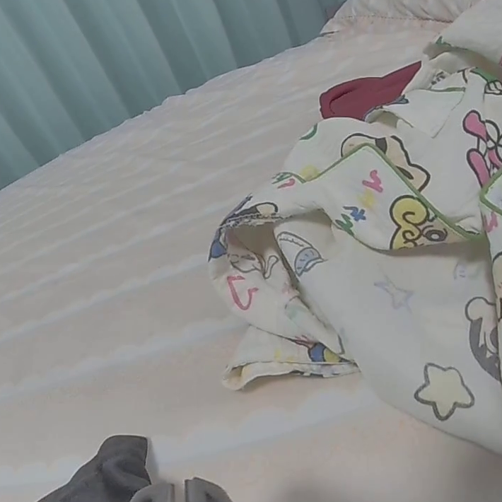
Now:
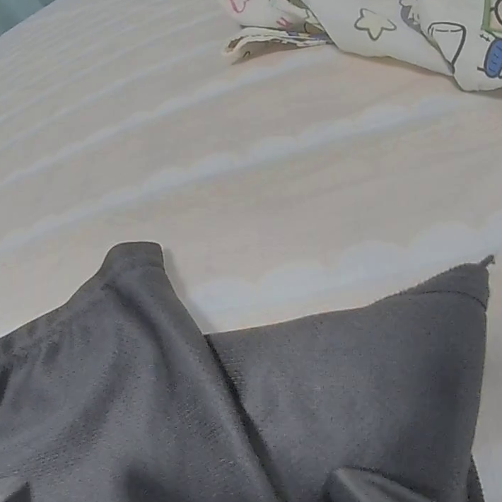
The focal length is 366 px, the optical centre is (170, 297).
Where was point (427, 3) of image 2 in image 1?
out of view
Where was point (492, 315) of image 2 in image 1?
out of view
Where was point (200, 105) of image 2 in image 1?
[193, 472]
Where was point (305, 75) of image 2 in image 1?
[337, 444]
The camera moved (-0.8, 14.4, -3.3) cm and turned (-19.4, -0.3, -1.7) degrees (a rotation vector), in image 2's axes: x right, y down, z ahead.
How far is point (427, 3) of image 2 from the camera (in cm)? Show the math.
Match in image 1: out of view, so can't triangulate
Depth by eye ≈ 13.5 cm
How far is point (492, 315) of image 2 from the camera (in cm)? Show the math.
Match in image 1: out of view, so can't triangulate
Depth by eye ≈ 9.5 cm
